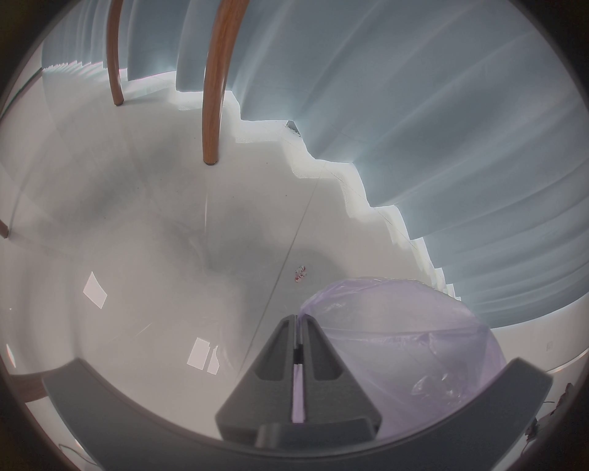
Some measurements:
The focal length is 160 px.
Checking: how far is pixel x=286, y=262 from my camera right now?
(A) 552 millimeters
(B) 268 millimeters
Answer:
(B) 268 millimeters
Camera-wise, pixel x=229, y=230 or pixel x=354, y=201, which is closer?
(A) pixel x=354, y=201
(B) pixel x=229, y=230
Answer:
(B) pixel x=229, y=230
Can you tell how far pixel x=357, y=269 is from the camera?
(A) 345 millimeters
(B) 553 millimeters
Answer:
(A) 345 millimeters
